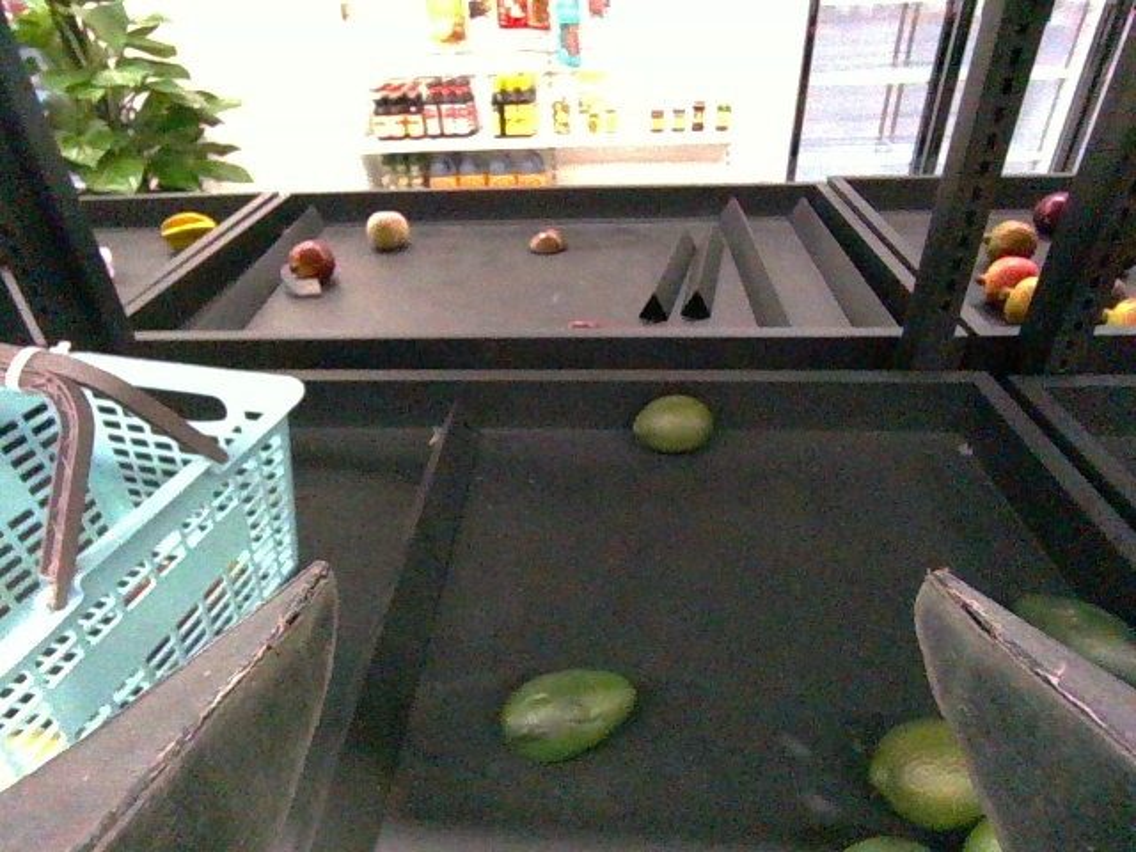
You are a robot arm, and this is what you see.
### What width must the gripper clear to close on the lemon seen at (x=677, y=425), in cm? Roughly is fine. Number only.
9

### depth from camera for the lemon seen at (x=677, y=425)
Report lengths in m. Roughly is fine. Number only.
0.81

